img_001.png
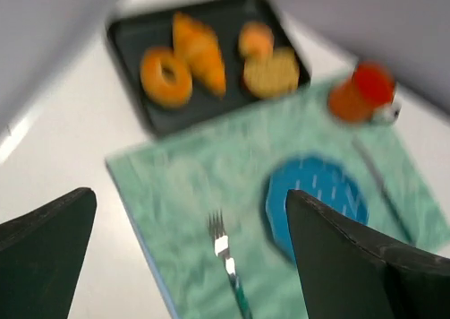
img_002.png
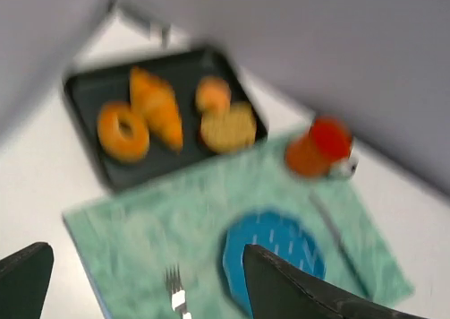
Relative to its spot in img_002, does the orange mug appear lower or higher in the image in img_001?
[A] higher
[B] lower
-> [A]
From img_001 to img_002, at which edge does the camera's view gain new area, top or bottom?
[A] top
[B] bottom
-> [A]
